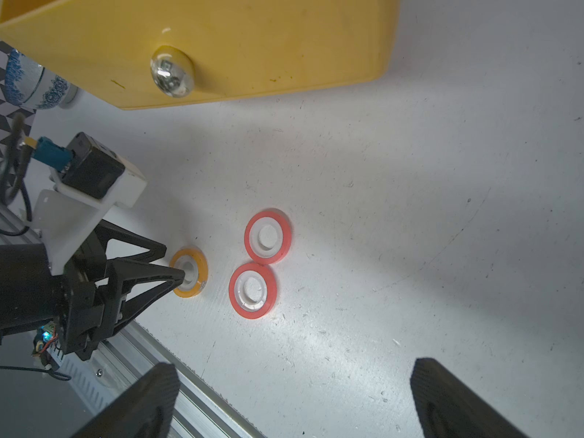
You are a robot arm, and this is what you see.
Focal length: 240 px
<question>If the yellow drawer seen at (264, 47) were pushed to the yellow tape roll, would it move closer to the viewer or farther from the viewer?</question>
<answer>Farther.</answer>
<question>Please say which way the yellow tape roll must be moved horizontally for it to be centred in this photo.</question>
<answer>Right.</answer>
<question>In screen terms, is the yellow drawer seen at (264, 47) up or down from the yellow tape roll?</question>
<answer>Up.</answer>
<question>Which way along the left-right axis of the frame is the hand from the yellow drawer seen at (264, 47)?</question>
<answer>Right.</answer>
